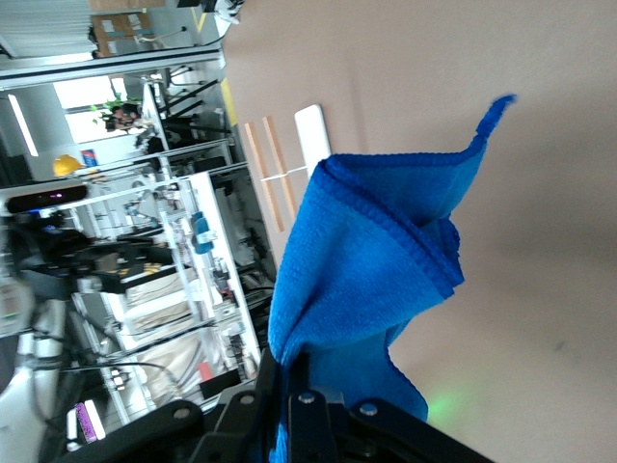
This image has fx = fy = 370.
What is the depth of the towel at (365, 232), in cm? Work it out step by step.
Physical size ≈ 6.0 cm
Endpoints: (298, 214), (458, 258)
Apparent size = √((458 - 298)² + (258 - 214)²) = 166 px
Depth = focal length · physical size / apparent size = 370 · 6.0 / 166 = 13.4 cm
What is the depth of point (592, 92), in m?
0.328
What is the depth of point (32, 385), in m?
0.518
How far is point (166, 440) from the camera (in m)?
0.100
